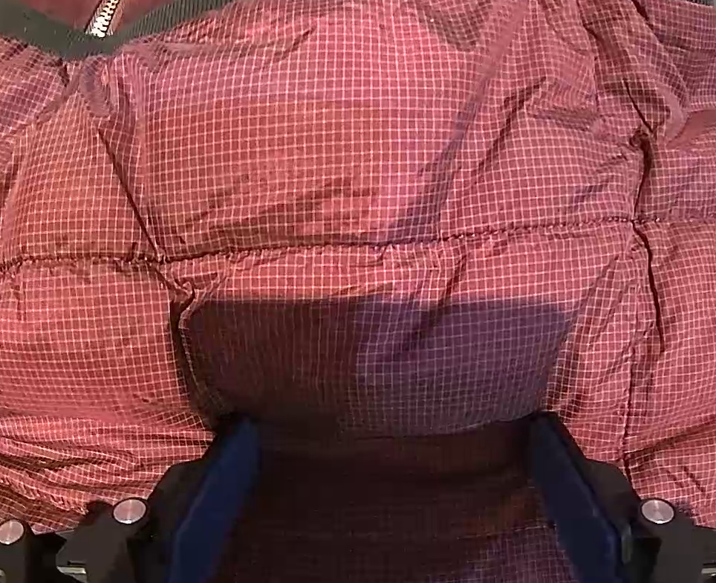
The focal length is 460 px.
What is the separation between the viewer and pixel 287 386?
0.332ft

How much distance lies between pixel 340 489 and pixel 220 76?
106 millimetres

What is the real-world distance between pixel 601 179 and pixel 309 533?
0.376ft

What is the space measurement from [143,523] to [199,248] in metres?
0.057

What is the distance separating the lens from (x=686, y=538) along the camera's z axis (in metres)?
0.058

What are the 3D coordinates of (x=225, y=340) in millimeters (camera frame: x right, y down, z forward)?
(-29, 10, 97)

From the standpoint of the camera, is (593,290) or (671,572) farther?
(593,290)

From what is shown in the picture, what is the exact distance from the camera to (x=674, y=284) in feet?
0.324

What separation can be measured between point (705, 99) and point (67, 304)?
0.604 feet

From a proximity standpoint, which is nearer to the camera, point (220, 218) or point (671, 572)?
point (671, 572)

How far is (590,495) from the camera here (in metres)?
0.074

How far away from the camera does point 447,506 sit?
111mm

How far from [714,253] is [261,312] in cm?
12.0

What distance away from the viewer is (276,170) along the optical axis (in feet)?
0.296

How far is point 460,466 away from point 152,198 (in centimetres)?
10.1

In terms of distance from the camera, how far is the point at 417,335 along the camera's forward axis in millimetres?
96

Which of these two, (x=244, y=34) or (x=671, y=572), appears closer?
(x=671, y=572)

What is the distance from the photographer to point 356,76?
0.295 ft

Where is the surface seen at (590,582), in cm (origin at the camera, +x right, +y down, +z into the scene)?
(4.3, 5.5, 6.5)

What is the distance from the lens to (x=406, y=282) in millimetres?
93

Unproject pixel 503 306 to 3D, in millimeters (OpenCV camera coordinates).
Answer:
(31, 3, 96)
